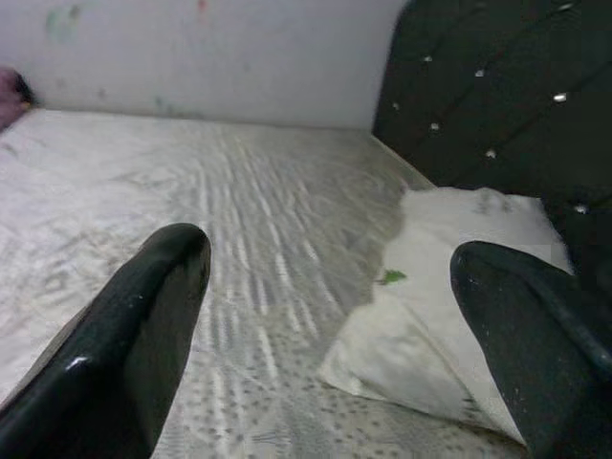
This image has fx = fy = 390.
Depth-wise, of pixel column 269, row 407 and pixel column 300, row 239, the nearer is pixel column 269, row 407.
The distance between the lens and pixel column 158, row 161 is 106.9 cm.
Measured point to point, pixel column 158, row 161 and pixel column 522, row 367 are 111.3 cm apart.
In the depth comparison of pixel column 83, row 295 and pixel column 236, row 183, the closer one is pixel column 83, row 295.
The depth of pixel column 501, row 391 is 8.6 cm.
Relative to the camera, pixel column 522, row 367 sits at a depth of 7.7 cm.
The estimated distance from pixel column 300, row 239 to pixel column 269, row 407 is 40.9 cm.
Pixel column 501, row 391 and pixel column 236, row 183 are 98.3 cm apart.
